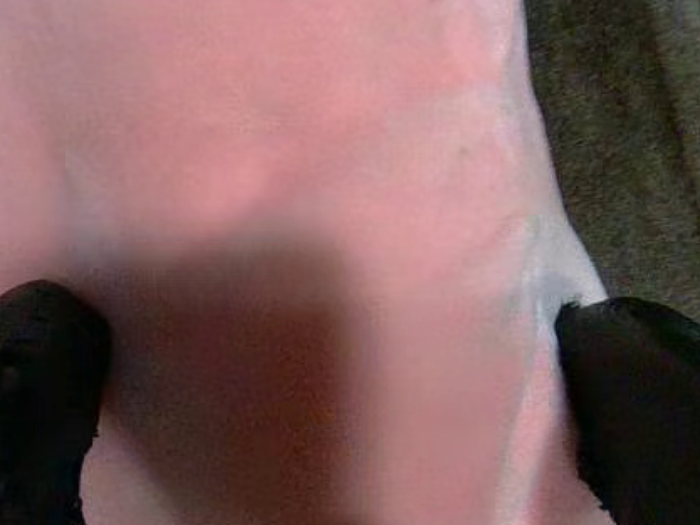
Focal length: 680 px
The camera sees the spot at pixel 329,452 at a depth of 8.8 centimetres.
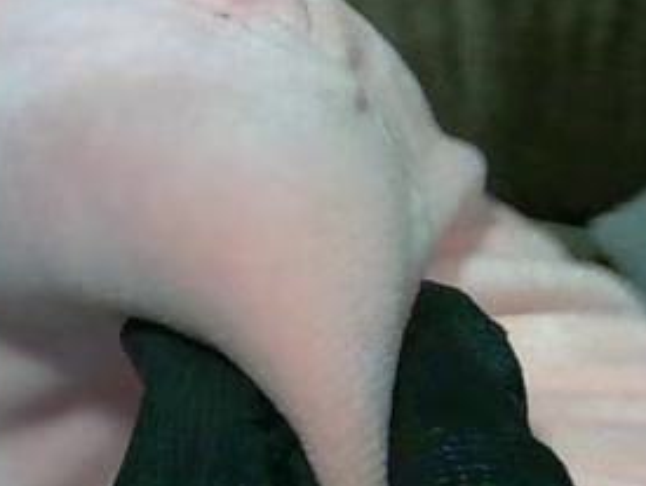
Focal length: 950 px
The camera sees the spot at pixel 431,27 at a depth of 70.8 centimetres.
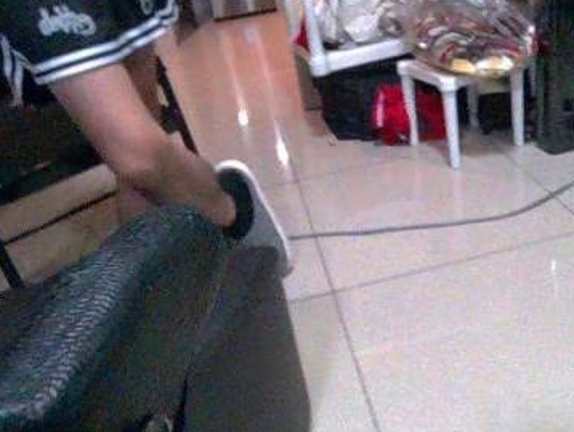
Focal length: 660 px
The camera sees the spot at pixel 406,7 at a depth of 162.8 centimetres.
